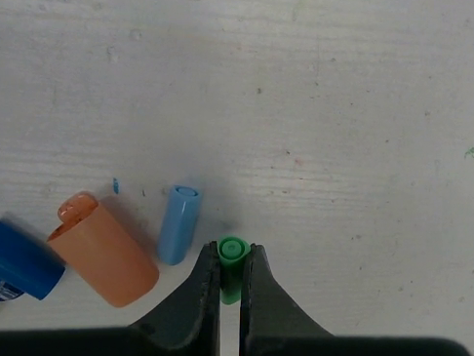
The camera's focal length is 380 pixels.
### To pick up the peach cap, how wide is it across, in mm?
23 mm

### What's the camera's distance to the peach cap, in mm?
135 mm

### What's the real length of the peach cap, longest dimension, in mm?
46 mm

